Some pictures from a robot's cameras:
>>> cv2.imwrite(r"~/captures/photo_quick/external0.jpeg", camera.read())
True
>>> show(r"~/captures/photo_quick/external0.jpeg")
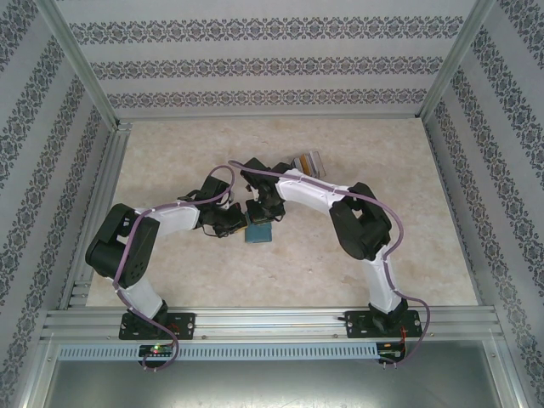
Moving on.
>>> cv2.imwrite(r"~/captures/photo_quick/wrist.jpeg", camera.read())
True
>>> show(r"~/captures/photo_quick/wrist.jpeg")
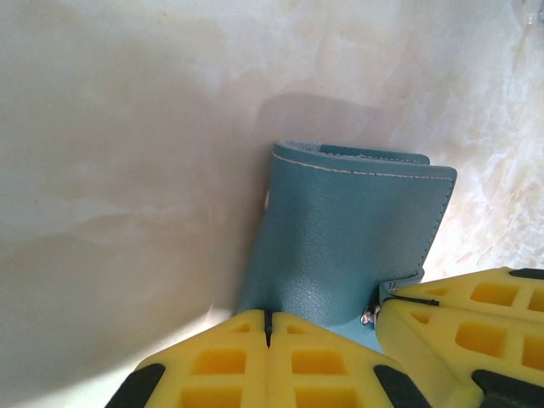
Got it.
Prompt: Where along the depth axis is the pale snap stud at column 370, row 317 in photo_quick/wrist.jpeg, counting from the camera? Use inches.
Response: It's about 4.4 in away.

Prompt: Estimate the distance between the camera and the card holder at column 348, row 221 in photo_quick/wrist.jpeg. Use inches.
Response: Close to 3.4 in.

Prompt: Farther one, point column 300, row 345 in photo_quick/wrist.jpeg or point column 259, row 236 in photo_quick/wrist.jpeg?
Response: Point column 259, row 236 in photo_quick/wrist.jpeg lies farther out.

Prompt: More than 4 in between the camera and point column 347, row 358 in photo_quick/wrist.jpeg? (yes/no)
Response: No.

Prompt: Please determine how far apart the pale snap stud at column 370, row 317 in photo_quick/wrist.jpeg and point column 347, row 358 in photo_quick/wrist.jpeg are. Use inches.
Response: Best guess: 1.9 in.

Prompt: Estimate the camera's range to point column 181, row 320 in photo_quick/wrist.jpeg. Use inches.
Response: It's roughly 3.6 in from the lens.

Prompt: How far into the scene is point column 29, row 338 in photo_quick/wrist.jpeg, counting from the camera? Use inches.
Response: Maybe 2.7 in.

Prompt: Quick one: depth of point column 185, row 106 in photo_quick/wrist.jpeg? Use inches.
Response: Approximately 2.8 in.

